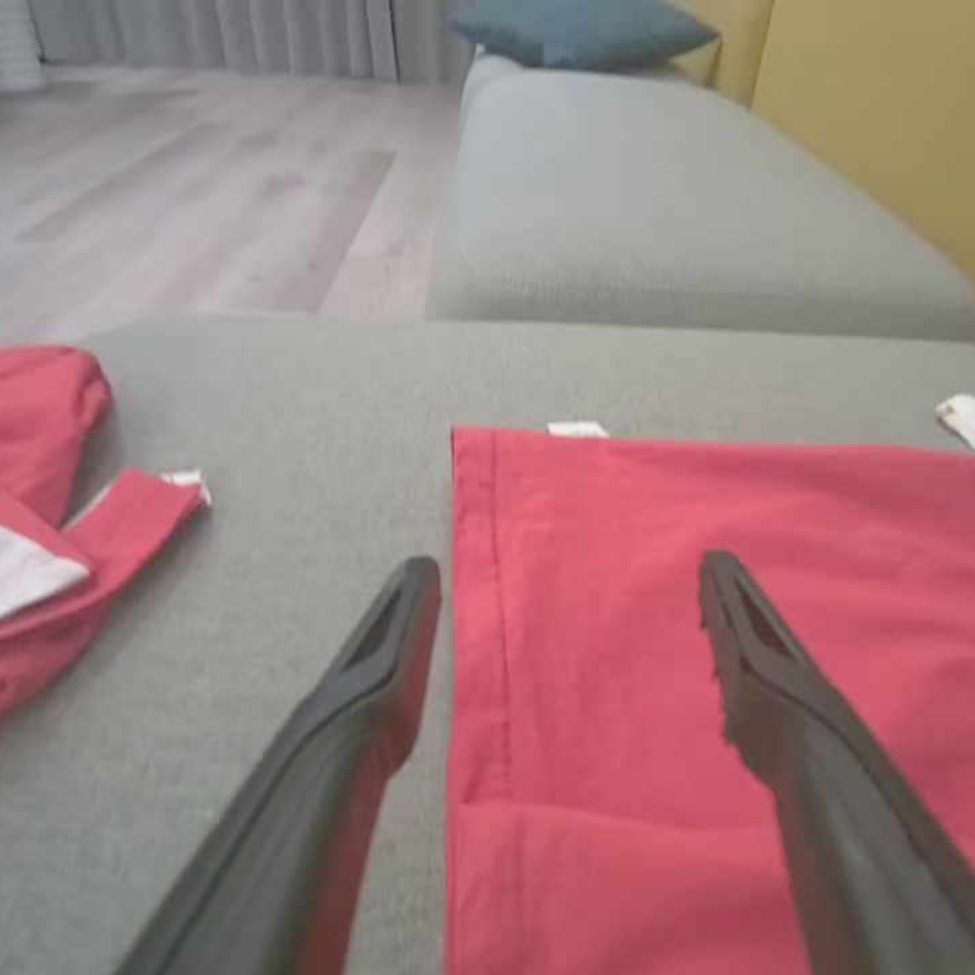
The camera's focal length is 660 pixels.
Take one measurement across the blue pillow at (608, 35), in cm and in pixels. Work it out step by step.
Actual size ≈ 60.5 cm
Edge pixels: (463, 35), (718, 35)
Apparent size = 718 − 463 = 255 px
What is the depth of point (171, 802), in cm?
18.7
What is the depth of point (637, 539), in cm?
25.6
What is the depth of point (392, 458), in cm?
30.5
